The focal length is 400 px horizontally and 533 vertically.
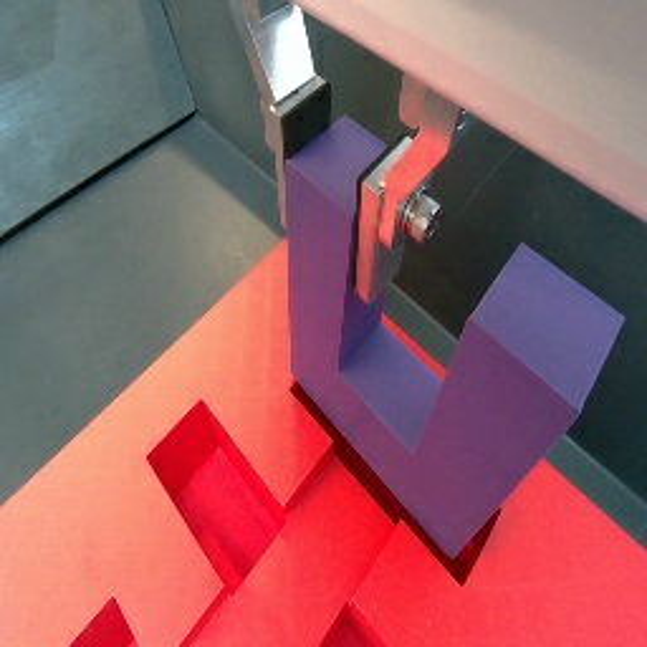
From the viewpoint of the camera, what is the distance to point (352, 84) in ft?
0.910

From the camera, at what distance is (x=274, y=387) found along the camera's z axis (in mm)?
207

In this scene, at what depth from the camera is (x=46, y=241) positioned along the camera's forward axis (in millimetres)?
333

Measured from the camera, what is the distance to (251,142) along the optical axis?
1.204 feet

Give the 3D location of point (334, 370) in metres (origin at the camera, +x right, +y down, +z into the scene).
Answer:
(0.008, 0.016, 0.175)

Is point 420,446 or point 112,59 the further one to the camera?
point 112,59

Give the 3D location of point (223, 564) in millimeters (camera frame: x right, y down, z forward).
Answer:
(-49, 97, 209)

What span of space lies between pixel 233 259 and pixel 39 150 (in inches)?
7.64

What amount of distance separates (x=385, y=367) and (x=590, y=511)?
0.342 feet

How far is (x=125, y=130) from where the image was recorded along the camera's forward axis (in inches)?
14.94

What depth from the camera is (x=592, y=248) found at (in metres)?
0.212

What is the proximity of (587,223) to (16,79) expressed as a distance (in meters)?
0.442

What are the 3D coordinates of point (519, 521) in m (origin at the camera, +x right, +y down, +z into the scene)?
(0.090, 0.066, 0.174)

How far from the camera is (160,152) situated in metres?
0.388

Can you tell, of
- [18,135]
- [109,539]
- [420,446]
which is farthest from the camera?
[18,135]

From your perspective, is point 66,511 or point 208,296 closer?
point 66,511

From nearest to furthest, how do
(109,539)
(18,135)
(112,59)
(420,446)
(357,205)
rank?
(357,205), (420,446), (109,539), (18,135), (112,59)

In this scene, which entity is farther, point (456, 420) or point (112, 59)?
point (112, 59)

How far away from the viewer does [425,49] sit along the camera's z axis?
0.241ft

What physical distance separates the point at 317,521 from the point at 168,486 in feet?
0.284

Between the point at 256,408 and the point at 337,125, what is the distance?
0.111 metres

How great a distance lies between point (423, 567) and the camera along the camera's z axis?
16.6cm

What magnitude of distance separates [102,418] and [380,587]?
0.485ft
